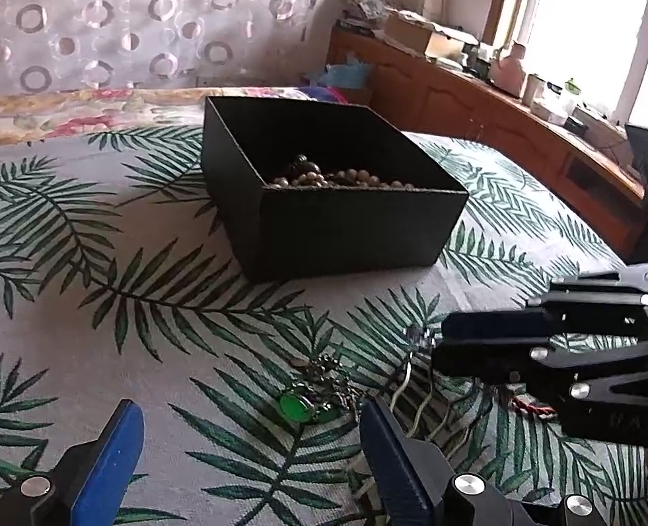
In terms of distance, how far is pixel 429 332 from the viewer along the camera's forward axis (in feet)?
0.69

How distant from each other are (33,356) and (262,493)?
11.1 centimetres

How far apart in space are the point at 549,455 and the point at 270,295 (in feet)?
0.55

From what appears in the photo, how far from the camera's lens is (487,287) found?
258mm

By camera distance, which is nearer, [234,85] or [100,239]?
[100,239]

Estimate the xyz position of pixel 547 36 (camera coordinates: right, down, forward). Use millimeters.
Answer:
(1178, -1149, 1593)

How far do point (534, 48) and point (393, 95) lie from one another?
33.17 inches

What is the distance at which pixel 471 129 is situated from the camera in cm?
151.0

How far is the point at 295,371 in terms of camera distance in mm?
169

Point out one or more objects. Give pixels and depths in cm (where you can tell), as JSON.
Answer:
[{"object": "low wooden cabinet", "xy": [485, 111], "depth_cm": 143.4}, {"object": "black open box", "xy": [347, 239], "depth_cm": 20.8}, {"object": "green pendant", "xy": [297, 406], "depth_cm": 15.6}, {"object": "red cord", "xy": [535, 408]}]

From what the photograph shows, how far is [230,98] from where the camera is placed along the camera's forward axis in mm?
252

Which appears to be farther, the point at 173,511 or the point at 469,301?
the point at 469,301

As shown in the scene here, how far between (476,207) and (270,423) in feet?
0.93

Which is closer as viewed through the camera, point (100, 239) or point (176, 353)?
point (176, 353)

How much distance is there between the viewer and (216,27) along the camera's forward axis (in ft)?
5.82

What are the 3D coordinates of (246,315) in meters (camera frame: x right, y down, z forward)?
(-0.036, 0.025, 0.186)

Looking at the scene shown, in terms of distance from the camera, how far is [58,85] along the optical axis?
1526 mm

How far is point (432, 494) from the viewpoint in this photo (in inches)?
2.92
